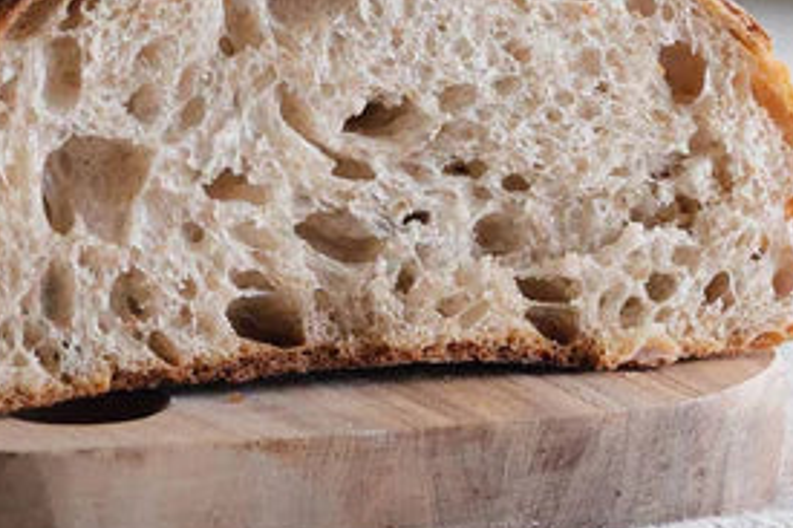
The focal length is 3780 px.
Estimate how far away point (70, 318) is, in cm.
54.4
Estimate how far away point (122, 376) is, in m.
0.546
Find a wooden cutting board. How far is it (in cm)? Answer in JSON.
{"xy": [102, 454], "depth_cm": 51.8}
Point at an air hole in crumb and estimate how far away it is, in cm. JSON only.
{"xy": [93, 186], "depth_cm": 55.0}
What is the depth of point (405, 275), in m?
0.559
